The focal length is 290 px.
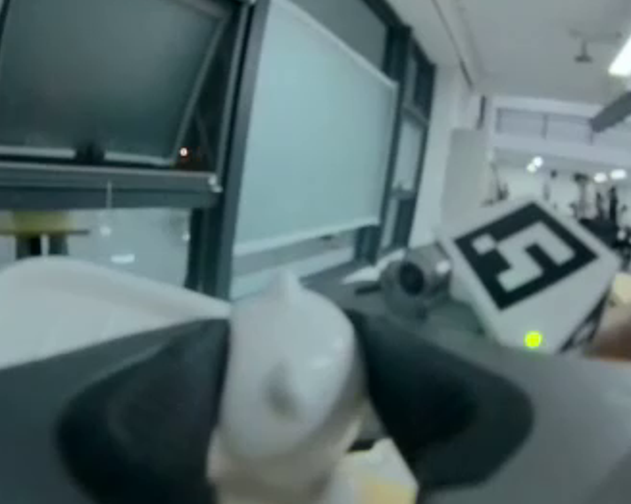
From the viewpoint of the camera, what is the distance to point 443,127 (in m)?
2.86

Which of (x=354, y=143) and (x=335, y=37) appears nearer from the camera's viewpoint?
(x=335, y=37)

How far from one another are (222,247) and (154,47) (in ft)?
2.76

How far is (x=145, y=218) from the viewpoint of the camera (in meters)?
1.12

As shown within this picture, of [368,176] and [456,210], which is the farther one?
[456,210]

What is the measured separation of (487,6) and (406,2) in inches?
34.45

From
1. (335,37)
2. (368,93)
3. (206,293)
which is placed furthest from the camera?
(368,93)

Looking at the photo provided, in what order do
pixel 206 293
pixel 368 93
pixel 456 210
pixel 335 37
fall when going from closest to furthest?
pixel 206 293 → pixel 335 37 → pixel 368 93 → pixel 456 210

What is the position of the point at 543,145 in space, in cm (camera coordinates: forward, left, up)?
(595.4, -579.8, 233.0)

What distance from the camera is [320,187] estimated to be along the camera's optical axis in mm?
1759

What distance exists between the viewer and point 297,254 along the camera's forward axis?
2.17m

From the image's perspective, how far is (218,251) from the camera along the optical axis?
1.15 metres

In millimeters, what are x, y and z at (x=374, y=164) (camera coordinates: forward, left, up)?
(2206, -475, 679)

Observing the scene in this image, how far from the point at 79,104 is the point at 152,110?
0.960 feet

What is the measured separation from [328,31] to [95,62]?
4.041 feet

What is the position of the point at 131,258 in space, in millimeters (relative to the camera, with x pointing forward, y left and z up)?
(1146, 791, -62)

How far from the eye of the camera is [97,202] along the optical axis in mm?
720

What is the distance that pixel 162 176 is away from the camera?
34.00 inches

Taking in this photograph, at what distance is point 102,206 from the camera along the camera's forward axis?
73.7cm

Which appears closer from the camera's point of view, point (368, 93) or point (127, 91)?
point (127, 91)

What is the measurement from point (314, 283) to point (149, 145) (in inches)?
53.98

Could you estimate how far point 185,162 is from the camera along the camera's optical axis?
1155mm

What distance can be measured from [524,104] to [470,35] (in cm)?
536.6
